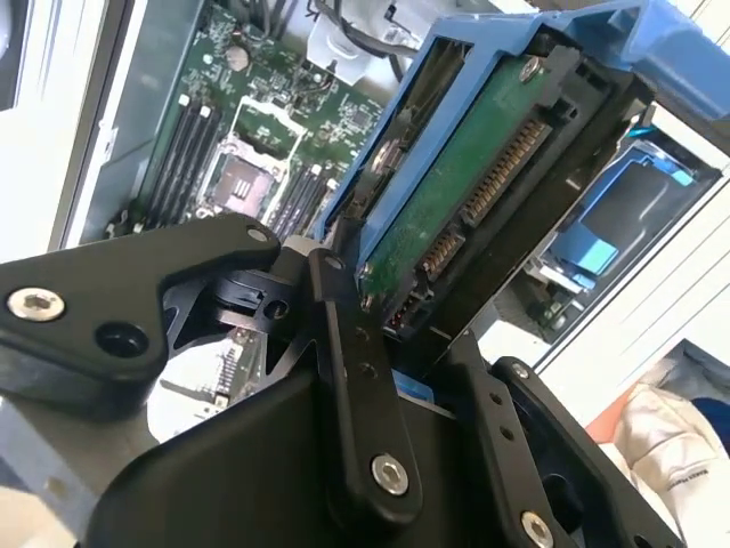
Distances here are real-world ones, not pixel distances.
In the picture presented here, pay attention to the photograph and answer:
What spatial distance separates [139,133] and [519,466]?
422 millimetres

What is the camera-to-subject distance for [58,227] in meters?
0.35

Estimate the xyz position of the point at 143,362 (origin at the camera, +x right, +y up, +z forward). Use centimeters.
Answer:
(-3.2, -1.3, 6.5)

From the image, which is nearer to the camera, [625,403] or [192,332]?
[192,332]

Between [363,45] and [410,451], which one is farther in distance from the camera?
[363,45]

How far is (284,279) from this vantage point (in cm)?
10.9

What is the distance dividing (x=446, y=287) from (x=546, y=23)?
0.200ft

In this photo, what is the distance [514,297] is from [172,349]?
40.4cm

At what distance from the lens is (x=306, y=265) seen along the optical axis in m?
0.11

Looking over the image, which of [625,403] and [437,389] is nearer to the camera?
[437,389]

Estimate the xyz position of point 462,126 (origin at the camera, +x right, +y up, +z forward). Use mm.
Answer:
(25, 37, 115)

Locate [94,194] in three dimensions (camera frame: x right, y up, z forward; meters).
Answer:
(-0.214, 0.061, 0.357)

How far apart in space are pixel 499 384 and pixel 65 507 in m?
0.08

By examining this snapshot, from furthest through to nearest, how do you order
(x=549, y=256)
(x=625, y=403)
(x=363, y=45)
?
(x=625, y=403), (x=549, y=256), (x=363, y=45)

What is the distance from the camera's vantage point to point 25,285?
0.217ft

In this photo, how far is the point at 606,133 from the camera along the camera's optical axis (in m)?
0.09

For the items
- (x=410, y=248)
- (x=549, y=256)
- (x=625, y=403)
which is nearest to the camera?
(x=410, y=248)

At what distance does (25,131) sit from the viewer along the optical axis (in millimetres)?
472

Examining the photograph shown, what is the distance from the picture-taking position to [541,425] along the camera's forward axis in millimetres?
107

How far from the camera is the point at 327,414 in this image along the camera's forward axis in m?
0.07

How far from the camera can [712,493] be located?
87.9 cm

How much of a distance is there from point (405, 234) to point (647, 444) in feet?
3.61

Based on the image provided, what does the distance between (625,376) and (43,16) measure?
0.83 metres
